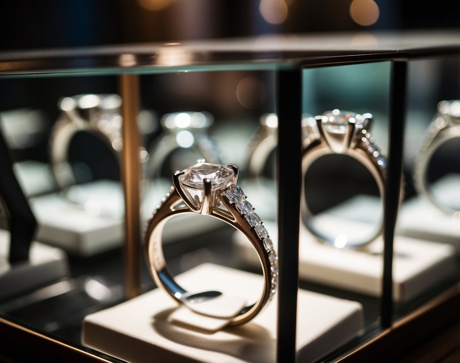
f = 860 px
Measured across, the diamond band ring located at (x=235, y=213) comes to 0.8 inches.
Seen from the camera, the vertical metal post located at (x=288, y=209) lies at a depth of 5.1 inches.
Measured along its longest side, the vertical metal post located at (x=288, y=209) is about 1.7 inches.
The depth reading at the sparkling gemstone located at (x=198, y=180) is 5.4 inches.
